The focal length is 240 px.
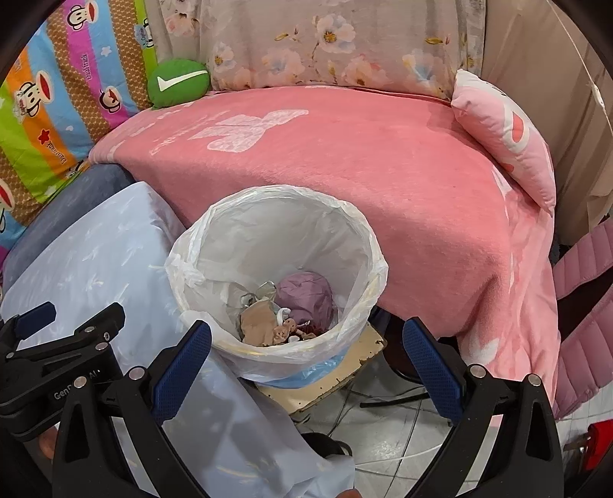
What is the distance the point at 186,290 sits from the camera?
0.239 metres

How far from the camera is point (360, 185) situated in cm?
30.7

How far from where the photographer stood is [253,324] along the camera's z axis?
1.223 ft

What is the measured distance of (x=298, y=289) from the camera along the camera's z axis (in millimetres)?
412

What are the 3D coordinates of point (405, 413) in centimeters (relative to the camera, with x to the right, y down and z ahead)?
(37.6, 60.1, 71.7)

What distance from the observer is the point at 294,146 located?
15.47 inches

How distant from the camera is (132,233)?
327 mm

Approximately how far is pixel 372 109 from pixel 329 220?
41.4 centimetres

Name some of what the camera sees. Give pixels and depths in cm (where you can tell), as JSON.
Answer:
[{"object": "worn board", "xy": [345, 367]}, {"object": "bin", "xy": [290, 214], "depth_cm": 36.4}]

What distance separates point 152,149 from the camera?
0.478m

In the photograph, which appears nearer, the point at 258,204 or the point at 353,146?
the point at 258,204

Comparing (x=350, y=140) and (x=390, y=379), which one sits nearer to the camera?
(x=350, y=140)

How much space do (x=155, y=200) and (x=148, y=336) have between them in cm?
34.0

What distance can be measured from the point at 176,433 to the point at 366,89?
104.8 centimetres

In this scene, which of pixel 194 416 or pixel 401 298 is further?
pixel 401 298

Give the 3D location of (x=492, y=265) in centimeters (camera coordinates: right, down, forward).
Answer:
(24.3, 1.0, 24.4)

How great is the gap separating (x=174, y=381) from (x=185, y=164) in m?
0.466

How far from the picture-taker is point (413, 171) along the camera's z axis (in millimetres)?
329
